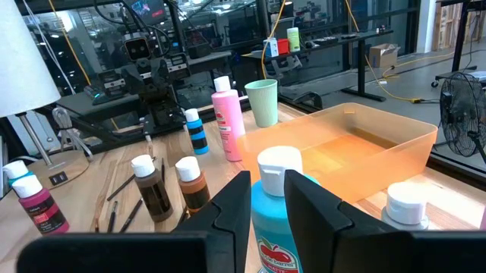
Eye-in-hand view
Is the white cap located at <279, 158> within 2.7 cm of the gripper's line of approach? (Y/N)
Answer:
Y.
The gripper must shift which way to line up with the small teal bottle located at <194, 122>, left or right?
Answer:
Left.
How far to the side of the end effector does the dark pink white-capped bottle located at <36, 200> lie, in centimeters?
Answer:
Left: 31 cm.
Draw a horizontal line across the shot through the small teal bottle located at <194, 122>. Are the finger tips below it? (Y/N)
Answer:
Y.
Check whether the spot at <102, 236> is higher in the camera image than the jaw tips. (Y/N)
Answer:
N.
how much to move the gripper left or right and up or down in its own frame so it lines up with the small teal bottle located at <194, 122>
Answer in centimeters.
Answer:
Left: 12 cm, down: 10 cm.
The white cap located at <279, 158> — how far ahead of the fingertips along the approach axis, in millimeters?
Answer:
About 38 mm.
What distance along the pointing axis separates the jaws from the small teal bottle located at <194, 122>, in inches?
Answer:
About 16 in.
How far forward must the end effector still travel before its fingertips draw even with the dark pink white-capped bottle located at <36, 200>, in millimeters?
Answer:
About 196 mm.
